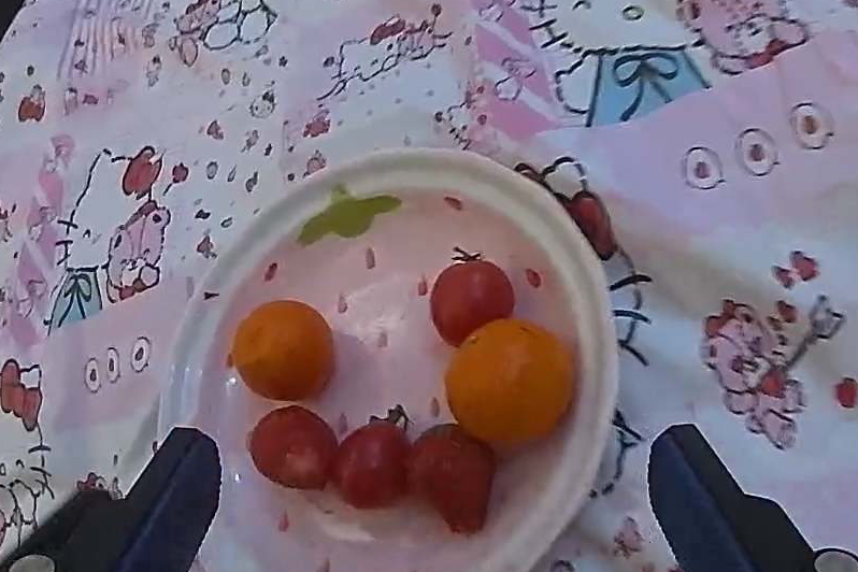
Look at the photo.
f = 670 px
1. If we keep only the pixel columns to the left of the small red tomato at <296, 445>'s center, is the large round orange at <511, 372>'s center kept?
[A] no [B] yes
A
2. Seen through the back of a slide of this image, which side holds the mandarin at <284, 343>, left or right?
[A] right [B] left
A
3. If the image were flipped only top to bottom, which side of the large round orange at <511, 372> would the small red tomato at <296, 445> be on, left or right?
[A] left [B] right
A
4. If you guide a person sharing the camera's view toward the mandarin at <284, 343> by clock directions, with 12 straight ahead, is it closer to 9 o'clock or 3 o'clock?
[A] 3 o'clock [B] 9 o'clock
B
